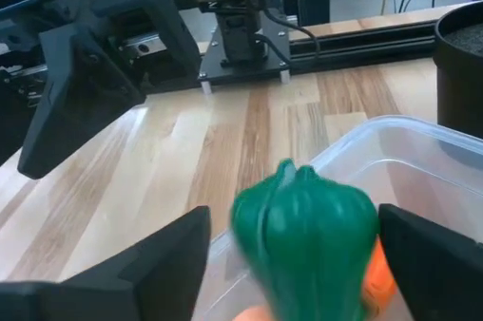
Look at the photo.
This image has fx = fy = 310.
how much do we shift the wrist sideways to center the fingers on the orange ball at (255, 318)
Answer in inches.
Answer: 0.6 in to the left.
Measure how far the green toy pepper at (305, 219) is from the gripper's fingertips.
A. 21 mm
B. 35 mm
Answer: A
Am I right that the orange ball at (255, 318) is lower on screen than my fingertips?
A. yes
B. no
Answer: A
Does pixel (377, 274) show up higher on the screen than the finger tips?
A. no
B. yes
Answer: A
